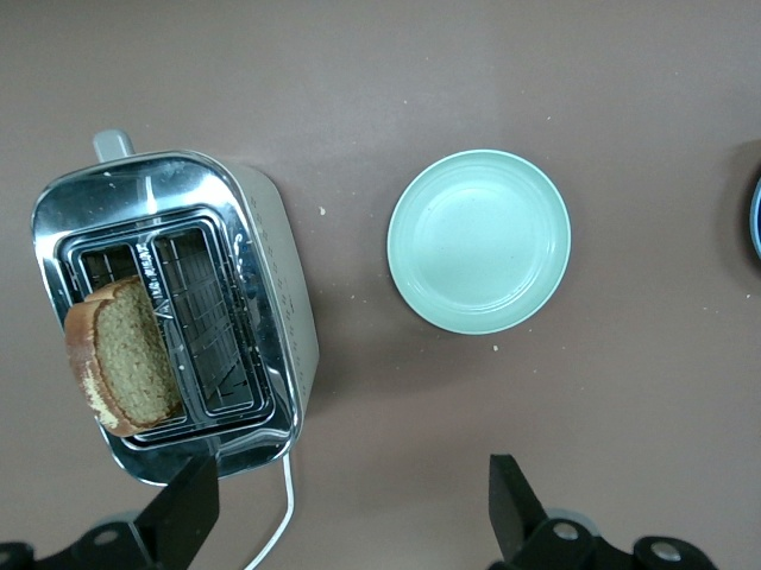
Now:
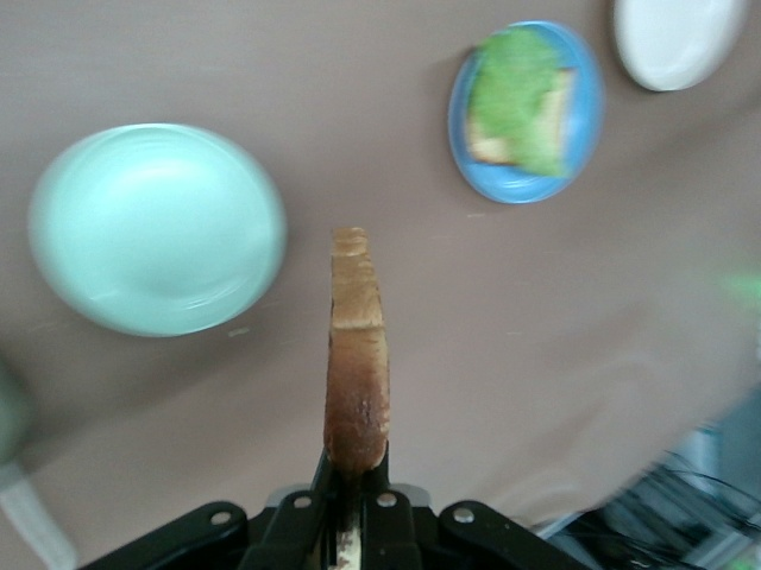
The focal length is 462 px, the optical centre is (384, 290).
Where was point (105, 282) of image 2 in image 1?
[410, 270]
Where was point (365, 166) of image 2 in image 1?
[652, 226]
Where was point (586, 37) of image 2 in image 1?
out of view
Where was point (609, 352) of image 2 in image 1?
out of view
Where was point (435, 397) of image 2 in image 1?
[654, 481]
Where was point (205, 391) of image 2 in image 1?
[445, 395]
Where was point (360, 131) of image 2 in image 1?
[657, 192]
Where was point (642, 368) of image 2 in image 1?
out of view
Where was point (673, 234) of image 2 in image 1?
out of view
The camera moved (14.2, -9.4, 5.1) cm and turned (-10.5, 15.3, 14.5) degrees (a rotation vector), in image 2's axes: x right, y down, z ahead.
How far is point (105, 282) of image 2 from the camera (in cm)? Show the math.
Match in image 1: (410, 270)
Lens distortion: small
With the camera's turn undone = (410, 270) rotated by (10.5, -15.3, -14.5) degrees = (268, 192)
Parallax in x = 268 - 105 = 163 px
Pixels from centre = 268 - 384 = -116 px
Depth = (focal length * move right - pixels from centre * move ahead) / parallax = (462 * 14.2 - (-116) * 5.1) / 163 = (6560.4 - (-591.6)) / 163 = 7152 / 163 = 43.9 cm
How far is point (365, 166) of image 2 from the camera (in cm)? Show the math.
Match in image 1: (652, 226)
Lens distortion: small
With the camera's turn undone = (652, 226) rotated by (10.5, -15.3, -14.5) degrees = (484, 100)
Parallax in x = 484 - 365 = 119 px
Pixels from centre = 484 - 384 = 100 px
Depth = (focal length * move right - pixels from centre * move ahead) / parallax = (462 * 14.2 - 100 * 5.1) / 119 = (6560.4 - 510) / 119 = 6050.4 / 119 = 50.8 cm
